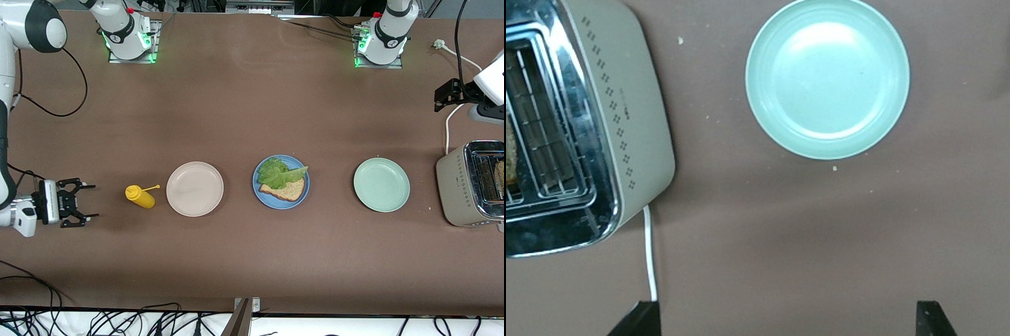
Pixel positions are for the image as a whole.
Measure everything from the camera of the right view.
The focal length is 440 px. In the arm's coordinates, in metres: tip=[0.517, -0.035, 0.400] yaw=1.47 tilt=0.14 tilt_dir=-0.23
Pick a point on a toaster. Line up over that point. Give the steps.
Toaster: pixel (625, 120)
Going straight down, the gripper lands at: (815, 125)
Error right in the image ≈ -0.184 m
Error up in the image ≈ 0.031 m
Image right, in the arm's axes = (cos(yaw), sin(yaw)) = (cos(1.47), sin(1.47)) = (0.101, 0.995)
Image up, in the arm's axes = (-sin(yaw), cos(yaw)) = (-0.995, 0.101)
Move = error right × image right + error up × image up = -0.184 × (0.101, 0.995) + 0.031 × (-0.995, 0.101) = (-0.049, -0.180) m
Goal = tip + move = (0.517, -0.035) + (-0.049, -0.180) = (0.468, -0.215) m
Length of the move = √((-0.049)² + (-0.180)²) = 0.187 m
Already lined up (within 0.02 m)? 0.187 ≥ 0.02, so no
